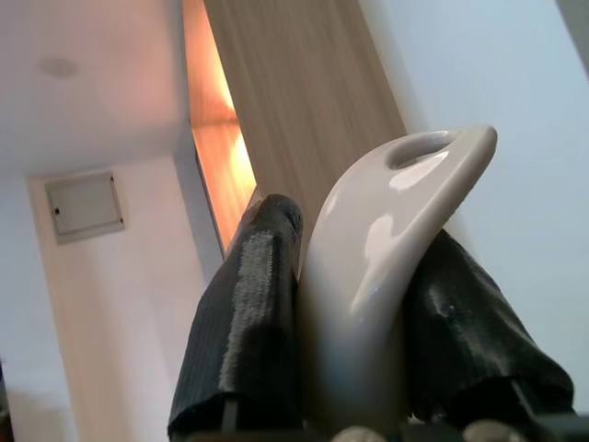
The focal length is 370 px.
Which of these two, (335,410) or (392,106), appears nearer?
(335,410)

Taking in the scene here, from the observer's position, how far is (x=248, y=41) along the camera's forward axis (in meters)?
0.945

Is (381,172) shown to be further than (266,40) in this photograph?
No

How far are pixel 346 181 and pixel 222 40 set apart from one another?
98.2 cm

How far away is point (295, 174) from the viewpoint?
901 mm

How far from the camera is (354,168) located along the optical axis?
3.01 inches

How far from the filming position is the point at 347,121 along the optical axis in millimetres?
951

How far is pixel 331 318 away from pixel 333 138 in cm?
90.5

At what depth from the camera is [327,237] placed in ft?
0.228

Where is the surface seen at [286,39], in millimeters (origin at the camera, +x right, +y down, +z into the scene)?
(-29, -469, 968)

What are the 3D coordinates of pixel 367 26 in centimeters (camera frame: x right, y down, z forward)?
(19.8, -54.1, 104.1)

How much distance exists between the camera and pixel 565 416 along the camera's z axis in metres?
0.061

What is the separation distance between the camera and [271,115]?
0.917 metres

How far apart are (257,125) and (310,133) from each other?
0.440 feet

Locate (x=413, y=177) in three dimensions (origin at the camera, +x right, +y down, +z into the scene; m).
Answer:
(0.020, -0.007, 0.065)

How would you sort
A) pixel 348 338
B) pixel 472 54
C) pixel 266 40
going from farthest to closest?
1. pixel 266 40
2. pixel 472 54
3. pixel 348 338

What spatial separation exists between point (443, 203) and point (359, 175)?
0.064 ft

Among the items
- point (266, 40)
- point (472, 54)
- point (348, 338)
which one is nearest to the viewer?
point (348, 338)

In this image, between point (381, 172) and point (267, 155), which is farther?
point (267, 155)

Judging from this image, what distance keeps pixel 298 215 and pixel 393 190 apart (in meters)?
0.026

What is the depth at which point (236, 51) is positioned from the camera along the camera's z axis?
93.3cm

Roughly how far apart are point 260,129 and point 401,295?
2.906 feet

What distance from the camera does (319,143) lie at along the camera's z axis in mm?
926
